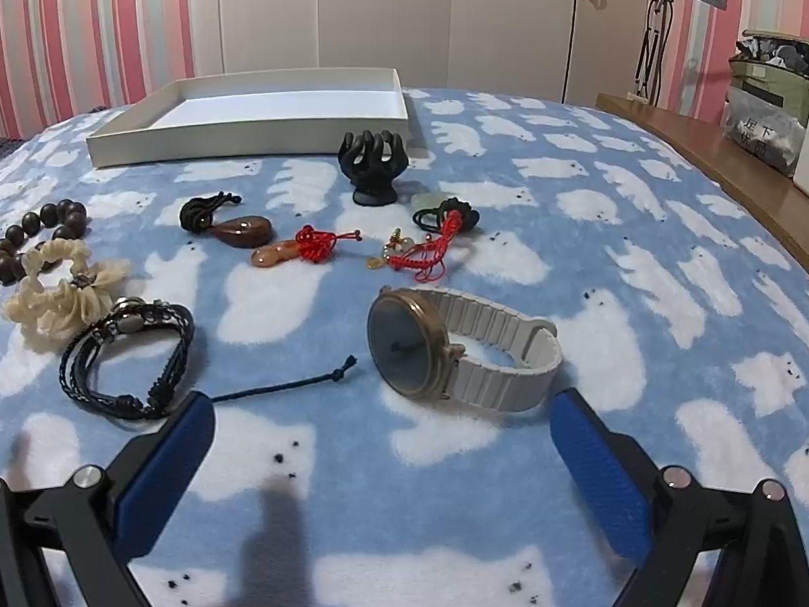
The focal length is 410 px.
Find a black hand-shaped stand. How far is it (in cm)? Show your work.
Location: (362, 161)
Edge pixels: (369, 131), (380, 206)
Size in the image = sqrt((380 - 369)^2 + (206 - 131)^2) = 76 px
True size ≈ 5.3 cm
Distance = focal length * true size / size in the image = 410 * 5.3 / 76 = 28.6 cm
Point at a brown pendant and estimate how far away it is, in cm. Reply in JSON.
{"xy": [252, 230], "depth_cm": 23.7}
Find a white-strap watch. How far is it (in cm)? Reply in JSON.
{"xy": [410, 322], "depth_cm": 14.7}
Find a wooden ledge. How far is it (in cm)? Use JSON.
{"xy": [721, 165], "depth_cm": 44.2}
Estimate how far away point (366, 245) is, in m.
0.241
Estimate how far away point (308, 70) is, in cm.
51.3
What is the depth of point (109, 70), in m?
1.563
